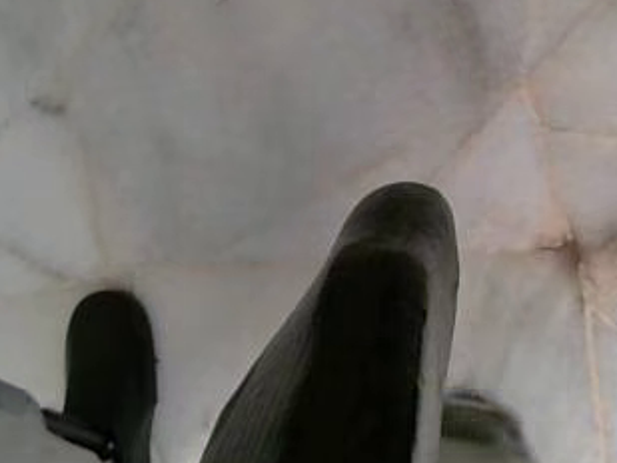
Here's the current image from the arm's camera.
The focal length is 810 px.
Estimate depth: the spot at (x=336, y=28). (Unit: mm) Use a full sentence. Measured from the camera, the spot at (x=336, y=28) is 674 mm away.
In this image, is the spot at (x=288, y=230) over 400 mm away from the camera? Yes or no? yes
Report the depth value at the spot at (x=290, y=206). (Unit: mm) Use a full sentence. Looking through the camera, the spot at (x=290, y=206) is about 675 mm away.
